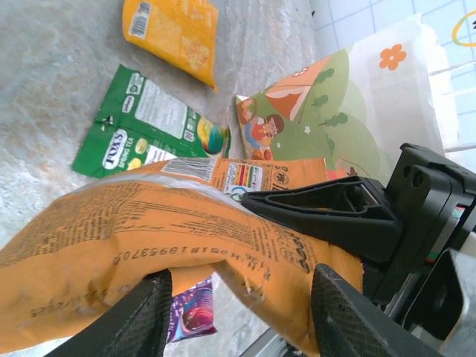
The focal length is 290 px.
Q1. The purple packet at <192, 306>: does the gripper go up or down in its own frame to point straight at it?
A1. down

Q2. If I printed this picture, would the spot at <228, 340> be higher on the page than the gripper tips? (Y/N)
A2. N

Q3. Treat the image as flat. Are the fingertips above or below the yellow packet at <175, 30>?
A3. below

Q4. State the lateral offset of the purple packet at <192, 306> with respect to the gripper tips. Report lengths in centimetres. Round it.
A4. left 5

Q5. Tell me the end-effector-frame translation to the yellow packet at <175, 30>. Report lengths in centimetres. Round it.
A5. left 8 / up 7 / forward 34

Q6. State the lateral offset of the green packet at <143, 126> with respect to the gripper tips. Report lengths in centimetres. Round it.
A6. left 10

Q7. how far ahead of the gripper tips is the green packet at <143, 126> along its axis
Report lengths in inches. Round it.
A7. 9

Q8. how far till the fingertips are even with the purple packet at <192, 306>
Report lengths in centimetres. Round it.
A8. 15

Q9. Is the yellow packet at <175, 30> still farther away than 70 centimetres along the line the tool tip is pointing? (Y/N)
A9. N

